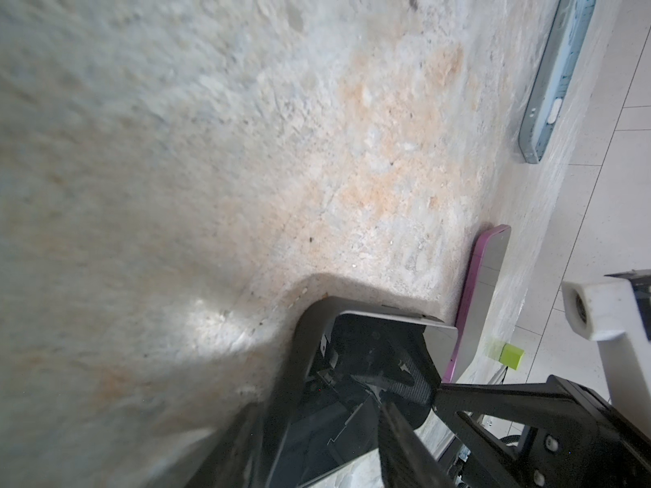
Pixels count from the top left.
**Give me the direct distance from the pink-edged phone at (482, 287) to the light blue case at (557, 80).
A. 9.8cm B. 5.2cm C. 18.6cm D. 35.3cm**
C

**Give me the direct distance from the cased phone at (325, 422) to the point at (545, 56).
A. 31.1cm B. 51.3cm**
A

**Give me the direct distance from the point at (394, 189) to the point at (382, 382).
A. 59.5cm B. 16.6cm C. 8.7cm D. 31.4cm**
C

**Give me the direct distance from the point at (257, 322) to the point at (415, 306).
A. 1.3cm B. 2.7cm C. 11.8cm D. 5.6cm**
C

